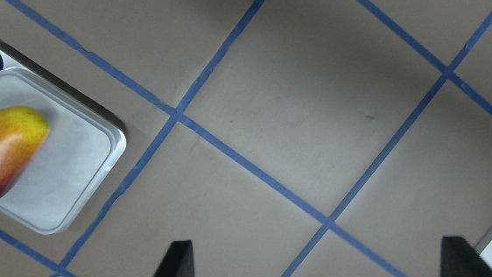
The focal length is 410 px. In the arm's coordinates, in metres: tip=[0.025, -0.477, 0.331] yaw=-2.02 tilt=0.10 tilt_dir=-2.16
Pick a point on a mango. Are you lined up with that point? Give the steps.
Mango: at (24, 128)
Where the gripper would land: (267, 114)
Gap right in the picture: about -0.240 m
Gap up in the picture: about 0.009 m, after correcting for the viewing angle (in raw pixels, the point is below the landing spot)
Picture right, in the arm's axes = (cos(yaw), sin(yaw)) = (cos(-2.02), sin(-2.02)) = (-0.434, -0.901)
Picture up, in the arm's axes = (-sin(yaw), cos(yaw)) = (0.901, -0.434)
Move = gap right * picture right + gap up * picture up = -0.240 * (-0.434, -0.901) + 0.009 * (0.901, -0.434) = (0.112, 0.212) m
New position = tip + move = (0.025, -0.477) + (0.112, 0.212) = (0.137, -0.265) m
Length of the move = sqrt(0.112^2 + 0.212^2) = 0.240 m
Lined up (within 0.02 m)? 0.240 >= 0.02, so no
